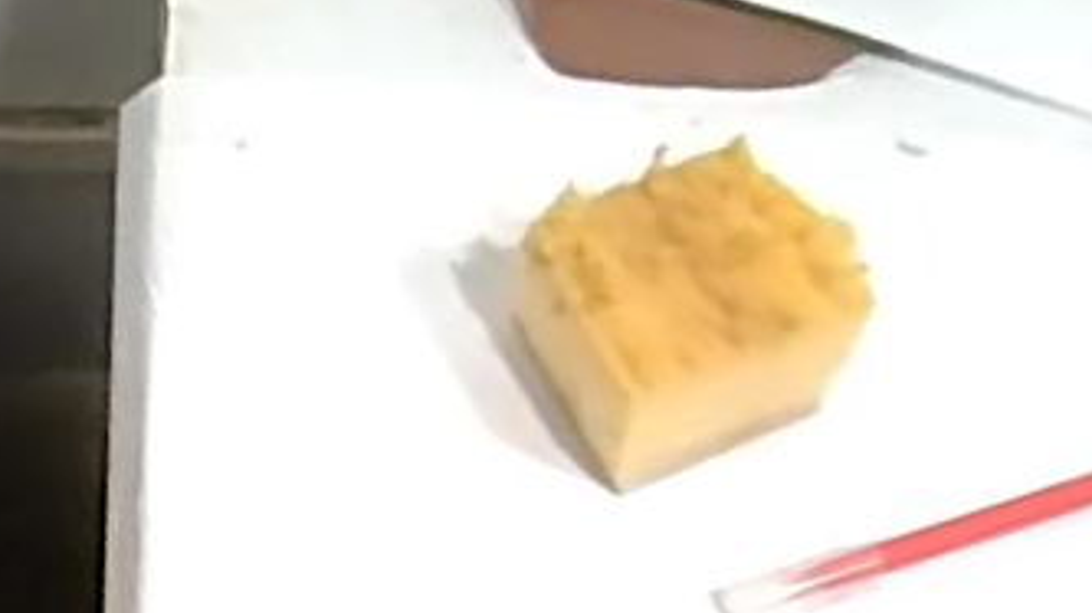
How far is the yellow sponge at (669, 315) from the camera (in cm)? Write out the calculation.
Opposite edges: (530, 367), (851, 228)
Physical span ≈ 8.1 cm
Span in the image = √((851 − 530)² + (367 − 228)²) = 350 px
Focal length ≈ 1940 px
Depth = focal length × physical span ÷ span in the image = 1940 × 8.1 ÷ 350 = 44.9 cm
